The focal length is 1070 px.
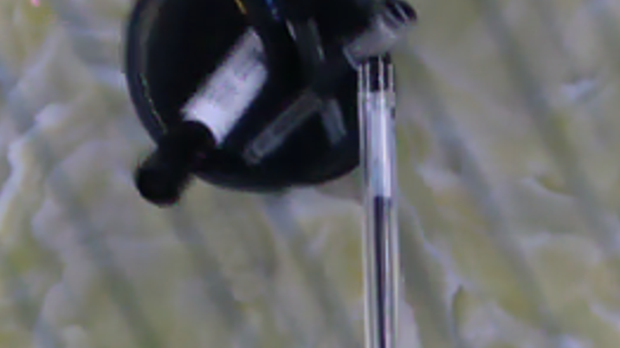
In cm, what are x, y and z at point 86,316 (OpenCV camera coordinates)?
(-10.1, 6.5, 49.0)

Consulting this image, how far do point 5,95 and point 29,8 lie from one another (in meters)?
0.040

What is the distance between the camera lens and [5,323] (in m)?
0.495

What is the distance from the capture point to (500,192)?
468 mm

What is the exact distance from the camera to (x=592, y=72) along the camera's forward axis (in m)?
0.463

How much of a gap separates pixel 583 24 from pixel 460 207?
0.309 ft

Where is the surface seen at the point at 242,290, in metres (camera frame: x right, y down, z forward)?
(-0.030, 0.052, 0.482)

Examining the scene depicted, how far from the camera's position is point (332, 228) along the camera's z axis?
47.7 cm

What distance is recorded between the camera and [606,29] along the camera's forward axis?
0.462 meters

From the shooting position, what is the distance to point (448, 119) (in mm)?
470

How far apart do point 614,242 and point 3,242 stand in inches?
10.75

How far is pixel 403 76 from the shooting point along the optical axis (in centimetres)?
47.2

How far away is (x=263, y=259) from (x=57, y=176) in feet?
0.323

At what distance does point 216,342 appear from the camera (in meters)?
0.484

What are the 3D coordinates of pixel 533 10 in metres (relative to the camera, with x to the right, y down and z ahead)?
(0.097, -0.070, 0.465)

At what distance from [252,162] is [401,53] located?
0.109 m

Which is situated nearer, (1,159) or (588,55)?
(588,55)

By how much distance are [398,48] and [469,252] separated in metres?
0.094

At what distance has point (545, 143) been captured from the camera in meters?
0.466
